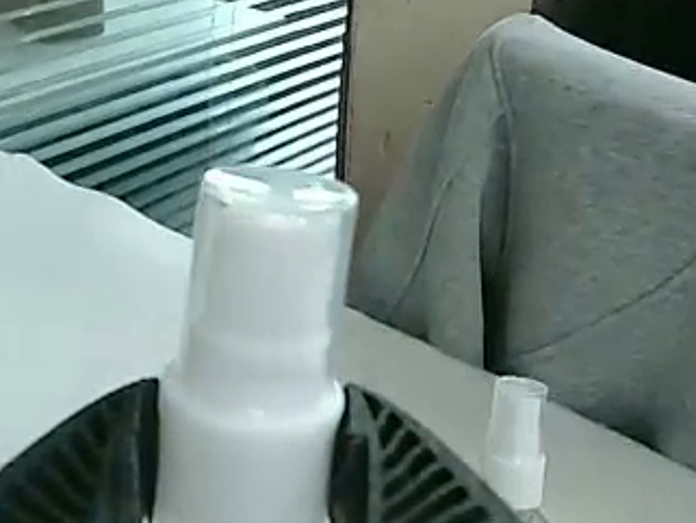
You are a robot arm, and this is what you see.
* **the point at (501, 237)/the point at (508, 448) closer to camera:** the point at (508, 448)
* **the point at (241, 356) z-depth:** 12.2 cm
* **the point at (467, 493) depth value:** 10.9 cm
